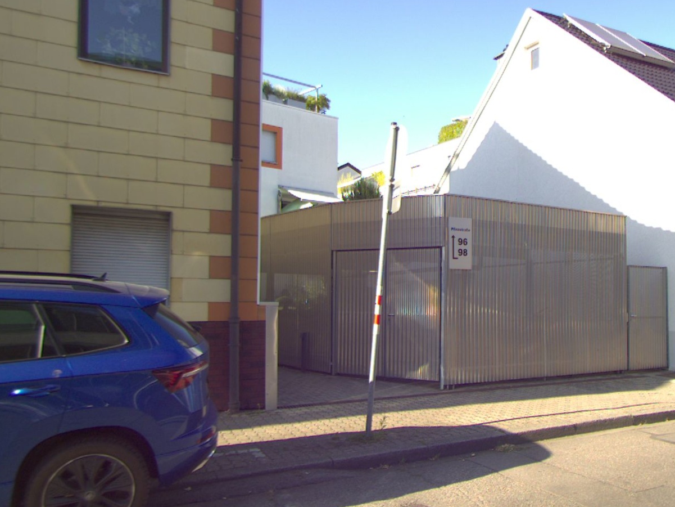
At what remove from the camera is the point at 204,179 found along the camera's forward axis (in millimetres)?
7154

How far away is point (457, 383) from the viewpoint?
8.61 meters

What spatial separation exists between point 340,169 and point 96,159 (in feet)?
220

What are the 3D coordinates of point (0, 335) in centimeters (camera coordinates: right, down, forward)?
(-196, 47, 357)

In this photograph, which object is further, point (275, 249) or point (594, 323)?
point (275, 249)

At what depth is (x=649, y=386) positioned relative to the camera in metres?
9.26

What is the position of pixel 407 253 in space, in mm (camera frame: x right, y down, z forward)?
(1158, -1, 8938)

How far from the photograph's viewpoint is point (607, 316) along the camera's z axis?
10.0m

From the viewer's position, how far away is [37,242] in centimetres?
646

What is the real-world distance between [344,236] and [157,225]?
3.56 metres

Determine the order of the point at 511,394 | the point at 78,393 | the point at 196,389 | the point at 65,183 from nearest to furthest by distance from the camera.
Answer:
the point at 78,393, the point at 196,389, the point at 65,183, the point at 511,394

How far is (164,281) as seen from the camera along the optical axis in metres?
6.90

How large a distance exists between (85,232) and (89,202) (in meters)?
0.42

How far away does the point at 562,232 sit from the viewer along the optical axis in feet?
31.7

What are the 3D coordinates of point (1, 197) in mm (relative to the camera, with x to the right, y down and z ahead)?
(-3446, -544, 6364)

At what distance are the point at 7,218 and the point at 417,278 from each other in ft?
17.5

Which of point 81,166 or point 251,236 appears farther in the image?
point 251,236

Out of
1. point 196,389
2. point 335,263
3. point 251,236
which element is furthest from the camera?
point 335,263

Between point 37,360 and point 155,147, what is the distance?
12.5ft

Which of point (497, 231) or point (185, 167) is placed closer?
point (185, 167)

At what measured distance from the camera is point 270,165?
2703 centimetres

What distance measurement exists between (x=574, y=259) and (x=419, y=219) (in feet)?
10.5

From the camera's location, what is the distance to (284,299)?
1104 centimetres
